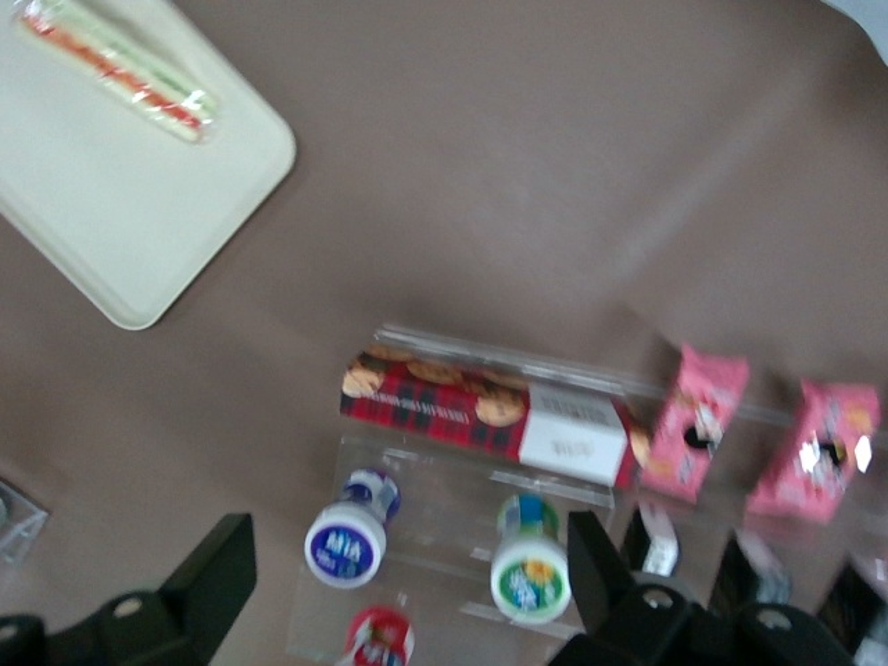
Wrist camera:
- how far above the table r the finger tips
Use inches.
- The tips are 14.0 inches up.
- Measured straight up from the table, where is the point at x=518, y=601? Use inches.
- Its height is 6.7 inches.
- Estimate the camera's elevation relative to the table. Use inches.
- The camera is at 19.7 inches.
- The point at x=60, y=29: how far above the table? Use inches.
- Its height is 2.6 inches.
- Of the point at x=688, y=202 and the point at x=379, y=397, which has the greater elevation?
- The point at x=379, y=397 is higher.
